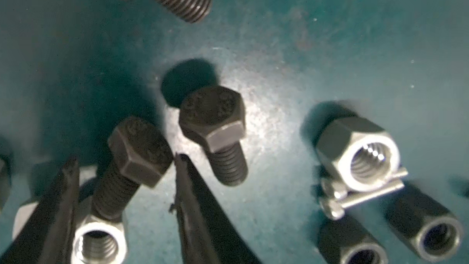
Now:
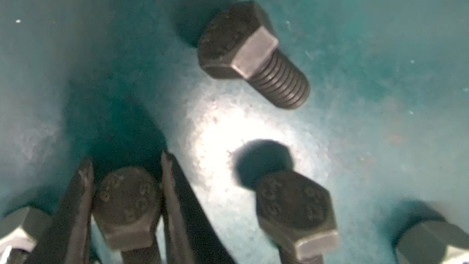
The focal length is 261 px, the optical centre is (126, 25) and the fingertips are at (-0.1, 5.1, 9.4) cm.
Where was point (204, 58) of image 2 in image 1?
out of view
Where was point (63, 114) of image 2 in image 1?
out of view
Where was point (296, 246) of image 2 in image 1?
[207, 141]
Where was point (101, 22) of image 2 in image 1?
out of view
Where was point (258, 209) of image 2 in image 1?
[180, 119]
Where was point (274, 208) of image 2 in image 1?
[191, 114]
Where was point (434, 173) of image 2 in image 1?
[342, 74]
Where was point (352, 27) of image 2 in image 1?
out of view
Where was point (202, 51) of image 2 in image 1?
out of view
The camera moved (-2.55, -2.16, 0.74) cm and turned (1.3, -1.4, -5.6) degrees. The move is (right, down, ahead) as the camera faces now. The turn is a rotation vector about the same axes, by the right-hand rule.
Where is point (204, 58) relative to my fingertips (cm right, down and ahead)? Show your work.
Match in image 1: out of view, so can't triangulate
Depth by eye ≈ 7.9 cm
Right of the camera = (x − centre x) × depth / focal length = (204 − 126) × 7.9 / 261 = 2.4 cm
Down from the camera = (y − centre y) × depth / focal length = (58 − 25) × 7.9 / 261 = 1.0 cm
Offset = (right, down, depth) − fingertips = (2.4, 1.0, 7.9) − (-0.1, 5.1, 9.4) = (2.5, -4.1, -1.5) cm
Would the fingertips close on that exact spot? no
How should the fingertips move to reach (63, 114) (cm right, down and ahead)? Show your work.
Match in image 1: out of view, so can't triangulate
Depth by eye ≈ 9.4 cm
Right of the camera ≈ -2.2 cm
Down from the camera ≈ 3.0 cm
Offset = (right, down, depth) − fingertips = (-2.2, 3.0, 9.4) − (-0.1, 5.1, 9.4) = (-2.1, -2.1, 0.0) cm
Would the fingertips close on that exact spot? no
